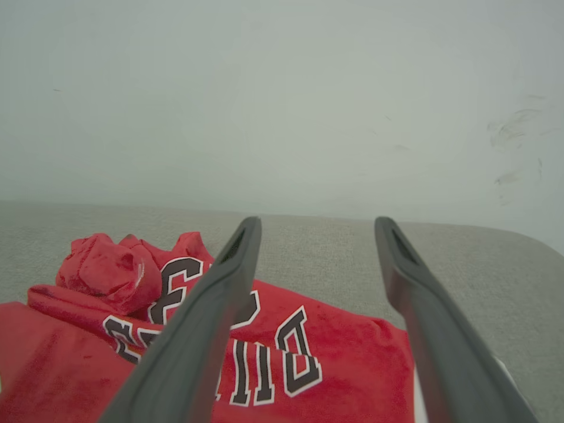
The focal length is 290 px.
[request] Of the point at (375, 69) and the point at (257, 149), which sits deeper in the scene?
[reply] the point at (257, 149)
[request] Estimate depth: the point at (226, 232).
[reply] about 38.4 cm
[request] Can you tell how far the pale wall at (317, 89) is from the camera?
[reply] about 48.5 cm
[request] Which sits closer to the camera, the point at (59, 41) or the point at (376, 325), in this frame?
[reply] the point at (376, 325)
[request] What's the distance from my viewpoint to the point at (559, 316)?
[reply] about 23.7 cm
